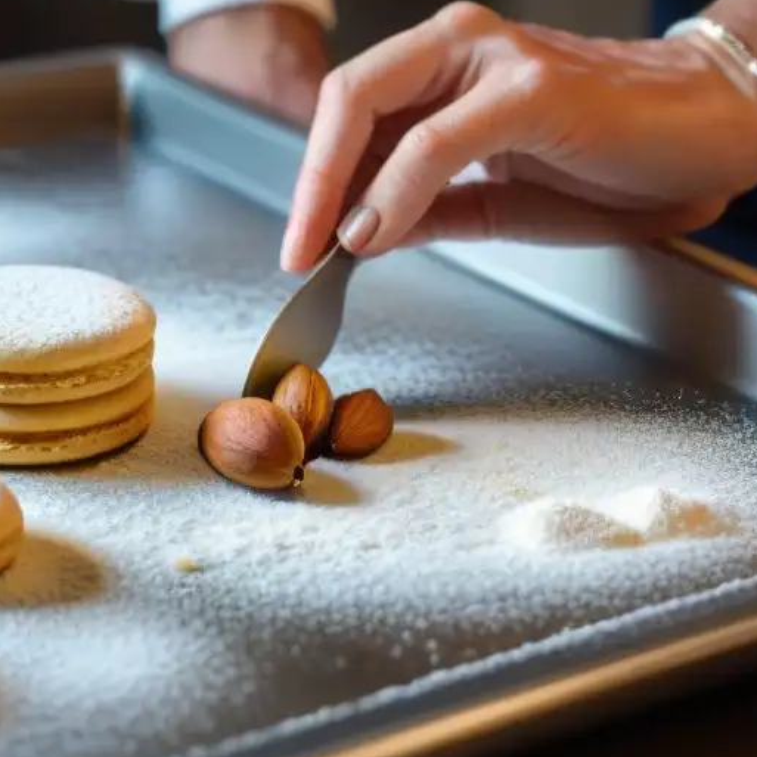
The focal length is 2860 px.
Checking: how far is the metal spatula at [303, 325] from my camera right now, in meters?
About 0.786 meters.

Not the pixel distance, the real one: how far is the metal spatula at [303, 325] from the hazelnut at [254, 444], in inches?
About 2.9 inches apart.

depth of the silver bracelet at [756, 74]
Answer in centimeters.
Depth: 83.0 centimeters.

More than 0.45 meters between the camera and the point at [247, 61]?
yes

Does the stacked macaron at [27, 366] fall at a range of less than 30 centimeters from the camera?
no

